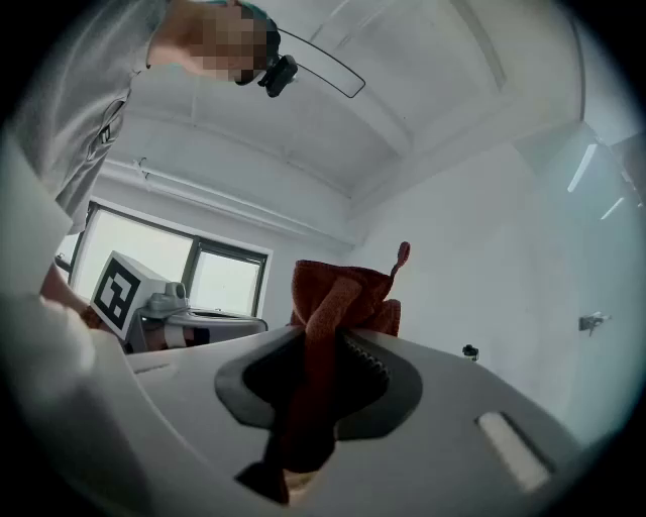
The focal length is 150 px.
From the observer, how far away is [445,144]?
1229 mm

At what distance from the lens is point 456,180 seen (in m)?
1.10

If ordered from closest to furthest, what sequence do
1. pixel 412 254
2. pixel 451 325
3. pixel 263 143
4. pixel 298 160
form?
pixel 451 325 → pixel 412 254 → pixel 263 143 → pixel 298 160

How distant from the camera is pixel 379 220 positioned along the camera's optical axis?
1915 millimetres

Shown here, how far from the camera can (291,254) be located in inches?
76.35

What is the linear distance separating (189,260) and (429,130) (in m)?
3.45

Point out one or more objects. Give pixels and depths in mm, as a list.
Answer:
- cloth [340, 291]: 107 mm

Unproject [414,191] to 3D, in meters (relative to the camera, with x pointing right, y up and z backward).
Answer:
(1.043, 0.722, -1.521)

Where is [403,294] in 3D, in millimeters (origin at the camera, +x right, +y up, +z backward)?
(795, -394, -1387)

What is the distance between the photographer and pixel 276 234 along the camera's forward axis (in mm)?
1905

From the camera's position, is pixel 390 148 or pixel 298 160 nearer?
pixel 390 148

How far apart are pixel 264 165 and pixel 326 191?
3.420 ft

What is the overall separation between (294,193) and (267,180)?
40.4cm

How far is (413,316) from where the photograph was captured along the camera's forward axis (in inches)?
48.48

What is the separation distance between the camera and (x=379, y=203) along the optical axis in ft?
6.52

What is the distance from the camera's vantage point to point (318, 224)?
1.83m

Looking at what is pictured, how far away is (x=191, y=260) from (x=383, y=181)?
2736 millimetres

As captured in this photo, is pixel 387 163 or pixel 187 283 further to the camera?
pixel 387 163
